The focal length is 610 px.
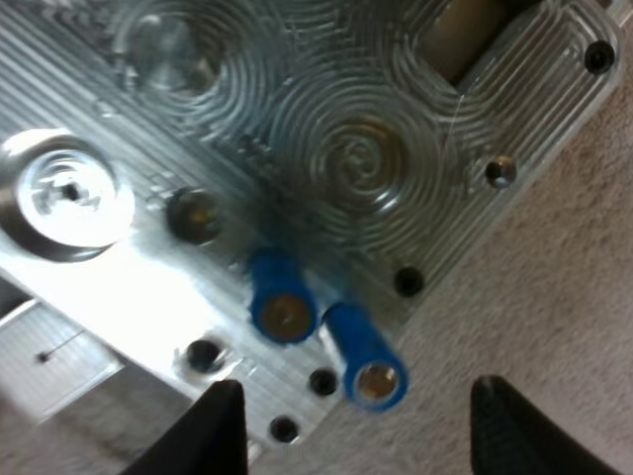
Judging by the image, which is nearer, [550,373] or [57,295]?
[57,295]

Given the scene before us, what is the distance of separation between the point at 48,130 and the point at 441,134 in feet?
0.389

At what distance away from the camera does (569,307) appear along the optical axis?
0.278m

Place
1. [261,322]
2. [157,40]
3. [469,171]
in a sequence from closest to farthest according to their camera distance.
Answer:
[261,322] < [157,40] < [469,171]

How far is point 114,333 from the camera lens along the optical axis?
7.79 inches

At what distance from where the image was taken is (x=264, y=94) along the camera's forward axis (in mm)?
187

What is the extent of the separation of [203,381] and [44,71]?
106 mm

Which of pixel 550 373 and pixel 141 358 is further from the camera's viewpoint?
pixel 550 373

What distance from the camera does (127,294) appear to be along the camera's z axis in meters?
0.196

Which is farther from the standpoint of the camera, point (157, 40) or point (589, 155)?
point (589, 155)

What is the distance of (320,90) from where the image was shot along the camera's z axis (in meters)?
0.189

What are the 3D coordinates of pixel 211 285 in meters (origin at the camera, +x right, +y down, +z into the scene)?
(-0.034, 0.015, 0.198)

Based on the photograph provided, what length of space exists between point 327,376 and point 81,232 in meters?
0.092

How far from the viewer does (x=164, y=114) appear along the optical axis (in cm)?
18.5

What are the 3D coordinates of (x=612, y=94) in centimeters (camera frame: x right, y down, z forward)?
(12.5, -6.0, 26.1)

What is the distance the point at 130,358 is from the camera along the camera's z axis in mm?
201

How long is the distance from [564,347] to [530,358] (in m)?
0.017

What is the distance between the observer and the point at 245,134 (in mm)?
189

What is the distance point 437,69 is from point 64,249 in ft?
0.421

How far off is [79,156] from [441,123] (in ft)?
0.364

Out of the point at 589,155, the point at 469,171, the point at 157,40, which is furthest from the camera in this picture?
the point at 589,155

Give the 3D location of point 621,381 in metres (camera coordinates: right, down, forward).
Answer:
(0.143, 0.068, 0.289)

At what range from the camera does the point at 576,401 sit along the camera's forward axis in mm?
288
